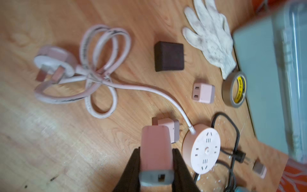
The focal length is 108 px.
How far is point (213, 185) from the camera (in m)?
0.319
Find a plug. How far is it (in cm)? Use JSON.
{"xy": [155, 143], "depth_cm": 8.3}
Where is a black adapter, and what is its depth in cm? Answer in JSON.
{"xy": [169, 56], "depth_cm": 18.7}
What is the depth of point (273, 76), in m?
0.261
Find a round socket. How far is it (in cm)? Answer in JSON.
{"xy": [201, 148], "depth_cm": 23.9}
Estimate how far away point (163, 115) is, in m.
0.222
